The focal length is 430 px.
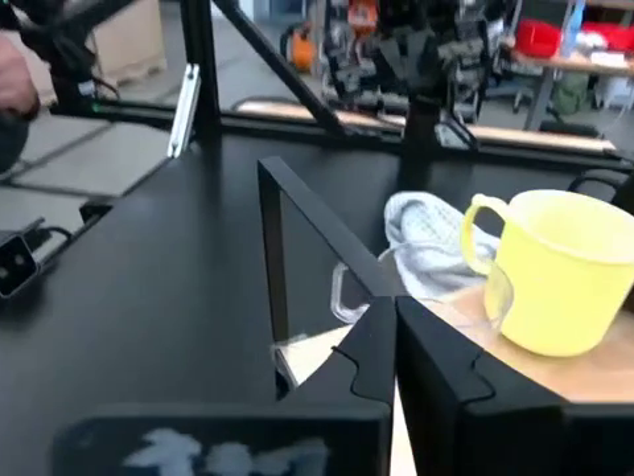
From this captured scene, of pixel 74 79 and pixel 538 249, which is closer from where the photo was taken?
pixel 538 249

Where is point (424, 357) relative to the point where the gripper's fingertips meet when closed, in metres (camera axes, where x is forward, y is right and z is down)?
(-0.035, 0.000, 0.002)

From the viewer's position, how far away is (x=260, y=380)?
31.6 cm

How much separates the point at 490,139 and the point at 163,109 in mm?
571

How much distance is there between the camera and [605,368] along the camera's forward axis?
0.876 feet

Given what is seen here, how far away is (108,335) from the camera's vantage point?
0.352 m

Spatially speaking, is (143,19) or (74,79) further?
(143,19)

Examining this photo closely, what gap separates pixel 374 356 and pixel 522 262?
0.708 feet

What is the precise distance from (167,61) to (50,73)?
10.464 feet

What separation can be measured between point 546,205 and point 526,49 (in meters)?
2.079

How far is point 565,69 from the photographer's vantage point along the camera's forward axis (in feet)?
6.309

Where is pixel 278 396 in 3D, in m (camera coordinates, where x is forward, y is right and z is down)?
(0.304, -0.027, 0.112)

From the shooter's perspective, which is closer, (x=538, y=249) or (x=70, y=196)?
(x=538, y=249)

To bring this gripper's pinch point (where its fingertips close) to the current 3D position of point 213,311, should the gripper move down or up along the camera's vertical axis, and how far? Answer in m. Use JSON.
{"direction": "down", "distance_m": 0.044}

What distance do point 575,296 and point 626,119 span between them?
4229 millimetres

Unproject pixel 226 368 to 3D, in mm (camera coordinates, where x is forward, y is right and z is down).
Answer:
(325, -67, 98)

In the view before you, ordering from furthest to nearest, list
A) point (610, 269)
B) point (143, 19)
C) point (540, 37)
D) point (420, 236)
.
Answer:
point (143, 19) > point (540, 37) > point (420, 236) > point (610, 269)

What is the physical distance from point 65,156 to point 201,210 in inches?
97.02

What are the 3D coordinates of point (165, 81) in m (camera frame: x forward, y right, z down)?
(3.380, -1.157, -1.202)

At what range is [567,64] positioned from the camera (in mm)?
1904

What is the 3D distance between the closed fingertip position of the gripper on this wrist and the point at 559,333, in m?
0.204

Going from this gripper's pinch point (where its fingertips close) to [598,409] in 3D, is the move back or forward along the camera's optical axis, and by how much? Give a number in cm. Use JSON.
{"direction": "back", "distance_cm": 7.5}

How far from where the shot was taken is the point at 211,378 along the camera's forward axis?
1.042ft

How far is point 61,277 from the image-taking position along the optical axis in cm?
41.0

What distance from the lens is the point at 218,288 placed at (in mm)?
401

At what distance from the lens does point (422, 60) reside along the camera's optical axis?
467mm

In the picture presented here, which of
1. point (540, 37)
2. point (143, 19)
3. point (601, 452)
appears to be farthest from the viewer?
point (143, 19)
